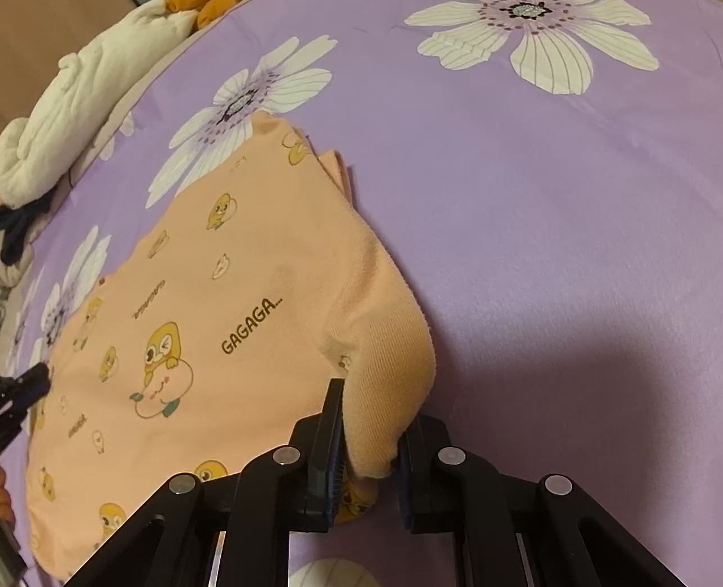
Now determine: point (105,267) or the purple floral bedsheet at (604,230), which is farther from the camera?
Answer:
point (105,267)
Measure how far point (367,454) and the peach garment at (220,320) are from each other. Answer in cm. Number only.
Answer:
9.1
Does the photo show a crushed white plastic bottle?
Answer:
No.
